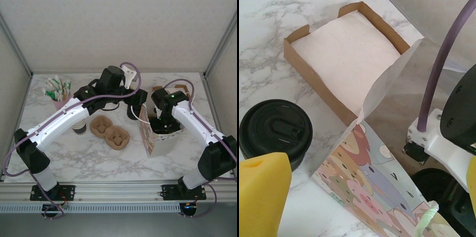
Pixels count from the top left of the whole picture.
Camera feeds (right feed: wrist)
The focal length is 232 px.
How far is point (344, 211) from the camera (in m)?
0.369
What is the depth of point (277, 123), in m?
0.287
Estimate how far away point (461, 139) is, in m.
0.124
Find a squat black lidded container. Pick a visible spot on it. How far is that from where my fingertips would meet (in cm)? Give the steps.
Where the fingertips would meet: pixel (379, 166), depth ≈ 9.5 cm
Squat black lidded container: pixel (275, 131), depth ≈ 28.2 cm
Forward = object depth − fingertip depth = 28.2 − 9.5 = 18.7 cm
Right of the fingertips ≈ -12.6 cm
Down from the fingertips ≈ 1.5 cm
Straight-line distance = √(forward² + right² + down²) = √(18.7² + (-12.6)² + 1.5²) = 22.6 cm
